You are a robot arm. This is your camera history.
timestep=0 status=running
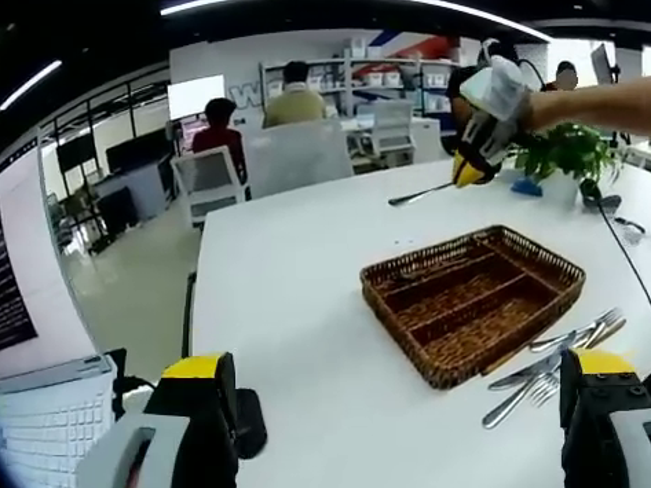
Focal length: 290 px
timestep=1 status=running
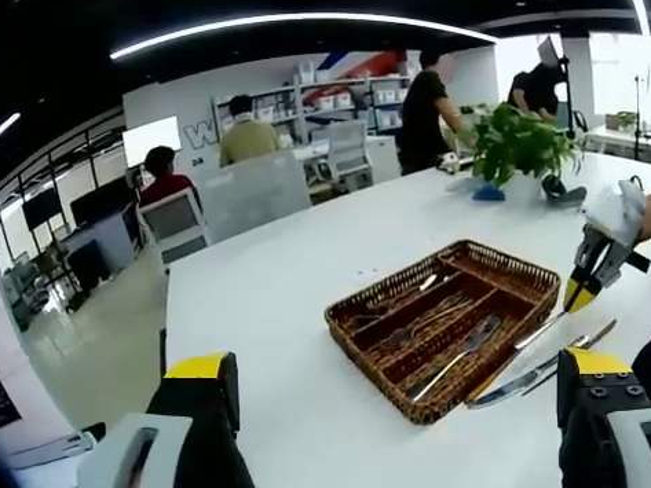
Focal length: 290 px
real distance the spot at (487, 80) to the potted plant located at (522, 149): 213 inches
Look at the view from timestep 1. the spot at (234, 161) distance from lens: 85 inches
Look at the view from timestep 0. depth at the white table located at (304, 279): 23 inches
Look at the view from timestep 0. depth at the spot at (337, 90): 198 inches
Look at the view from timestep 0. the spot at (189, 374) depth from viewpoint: 4 inches
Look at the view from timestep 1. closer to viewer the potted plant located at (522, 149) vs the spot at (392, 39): The potted plant located at (522, 149)
